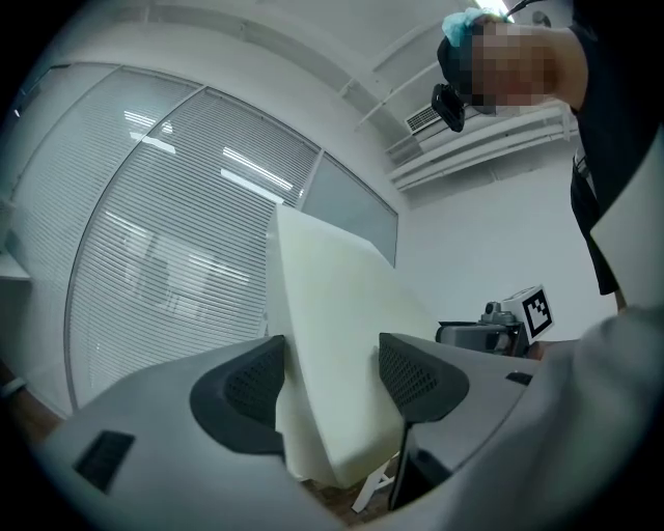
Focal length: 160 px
> which is deeper the surface at (198,210) or the surface at (385,213)
The surface at (385,213) is deeper.
> I'd like the distance from the camera to the surface at (385,378). Use m.
Roughly 0.08 m.
> how far between the surface at (198,210) and the surface at (429,145)
Use m.
roughly 2.10 m
> How far back from the lens is the surface at (446,222), in m?
About 1.43 m from the camera.
> Verify: the surface at (455,176) has smaller depth from the camera than the surface at (429,145).
Nope.
> How far from the camera would you say the surface at (399,255) is, in m?
It's roughly 1.69 m from the lens.
> Measure how far the surface at (385,213) and the surface at (399,255) are from each other. Use m.
I'd say 0.51 m.
